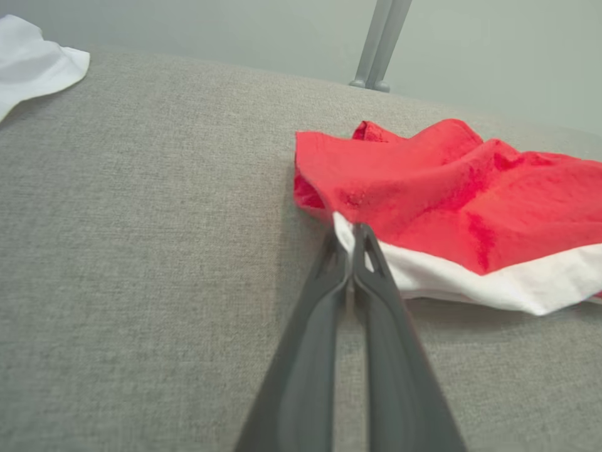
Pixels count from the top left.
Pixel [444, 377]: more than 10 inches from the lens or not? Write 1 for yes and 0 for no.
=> 0
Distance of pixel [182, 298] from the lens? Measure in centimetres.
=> roughly 14.3 centimetres
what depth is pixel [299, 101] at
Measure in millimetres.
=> roughly 274 millimetres
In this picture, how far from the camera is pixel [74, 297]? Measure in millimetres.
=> roughly 136 millimetres
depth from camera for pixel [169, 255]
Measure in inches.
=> roughly 6.1 inches
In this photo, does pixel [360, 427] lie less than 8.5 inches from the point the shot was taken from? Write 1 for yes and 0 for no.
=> 1
